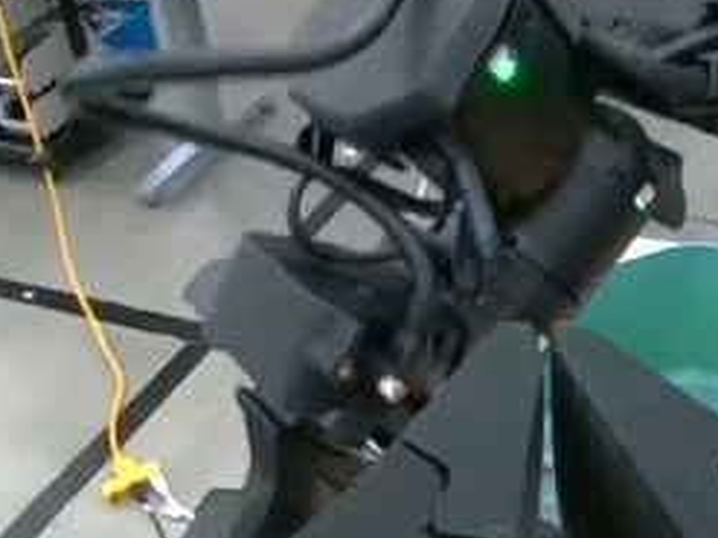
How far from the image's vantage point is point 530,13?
25.1 centimetres

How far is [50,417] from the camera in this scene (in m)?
2.158

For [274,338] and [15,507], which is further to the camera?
[15,507]

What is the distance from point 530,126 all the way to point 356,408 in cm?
9.3

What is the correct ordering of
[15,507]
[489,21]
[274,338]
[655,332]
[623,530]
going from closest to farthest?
[623,530] < [489,21] < [274,338] < [655,332] < [15,507]

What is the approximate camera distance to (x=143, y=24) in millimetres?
3518

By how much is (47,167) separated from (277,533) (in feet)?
9.411

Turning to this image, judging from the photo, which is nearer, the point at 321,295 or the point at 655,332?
the point at 321,295

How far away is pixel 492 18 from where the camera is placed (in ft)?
0.782

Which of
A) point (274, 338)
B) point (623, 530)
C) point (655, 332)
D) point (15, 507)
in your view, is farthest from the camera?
point (15, 507)

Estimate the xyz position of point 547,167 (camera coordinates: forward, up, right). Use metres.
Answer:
(0.276, 0.031, 0.057)

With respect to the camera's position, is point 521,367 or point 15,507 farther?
point 15,507

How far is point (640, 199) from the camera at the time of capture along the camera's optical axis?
29.5 centimetres

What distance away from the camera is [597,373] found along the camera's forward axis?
0.088 metres

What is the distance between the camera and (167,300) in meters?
2.461

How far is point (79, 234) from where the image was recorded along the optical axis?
109.77 inches

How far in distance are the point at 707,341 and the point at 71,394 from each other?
176.2 cm

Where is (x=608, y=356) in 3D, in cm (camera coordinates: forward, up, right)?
(9.1, -0.9, 2.5)

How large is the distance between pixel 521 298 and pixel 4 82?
2915mm

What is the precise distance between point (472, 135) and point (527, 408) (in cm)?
18.0

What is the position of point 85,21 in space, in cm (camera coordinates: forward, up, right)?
(311.4, 80.7, -87.8)

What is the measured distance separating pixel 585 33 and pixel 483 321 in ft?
0.299

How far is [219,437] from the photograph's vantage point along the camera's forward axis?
203.6cm
